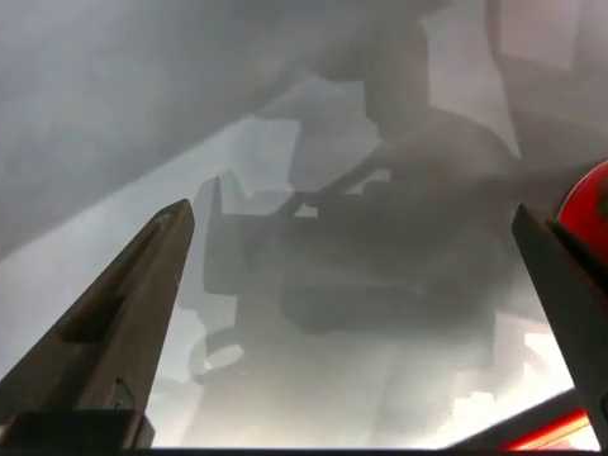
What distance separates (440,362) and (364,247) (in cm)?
4.8

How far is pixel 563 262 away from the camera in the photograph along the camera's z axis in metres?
0.10

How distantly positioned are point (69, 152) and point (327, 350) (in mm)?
131

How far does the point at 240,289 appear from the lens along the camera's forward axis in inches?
6.17

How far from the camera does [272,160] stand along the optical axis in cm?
15.9

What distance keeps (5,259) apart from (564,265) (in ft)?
0.66

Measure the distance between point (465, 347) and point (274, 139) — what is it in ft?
0.34

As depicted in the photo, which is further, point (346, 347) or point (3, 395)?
point (346, 347)

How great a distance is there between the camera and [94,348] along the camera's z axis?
0.08 metres

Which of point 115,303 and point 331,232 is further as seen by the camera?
point 331,232

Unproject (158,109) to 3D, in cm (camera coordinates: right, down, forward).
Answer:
(-5.8, -4.7, 16.9)

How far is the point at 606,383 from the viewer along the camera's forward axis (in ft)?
0.27

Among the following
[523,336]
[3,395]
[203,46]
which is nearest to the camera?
[3,395]

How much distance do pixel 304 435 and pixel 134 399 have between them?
0.259ft

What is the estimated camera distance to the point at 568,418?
5.22 inches

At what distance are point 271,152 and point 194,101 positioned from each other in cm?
3.8

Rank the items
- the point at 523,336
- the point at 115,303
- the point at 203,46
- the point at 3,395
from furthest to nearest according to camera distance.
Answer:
the point at 203,46 → the point at 523,336 → the point at 115,303 → the point at 3,395

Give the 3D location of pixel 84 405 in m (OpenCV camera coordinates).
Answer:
(-0.035, 0.029, 0.068)

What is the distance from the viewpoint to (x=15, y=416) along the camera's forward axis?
0.07 m

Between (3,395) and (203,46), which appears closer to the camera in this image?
(3,395)

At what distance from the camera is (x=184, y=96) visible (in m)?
0.17

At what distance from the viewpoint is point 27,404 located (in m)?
0.07

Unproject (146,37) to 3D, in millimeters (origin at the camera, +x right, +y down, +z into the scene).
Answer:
(-64, -78, 173)
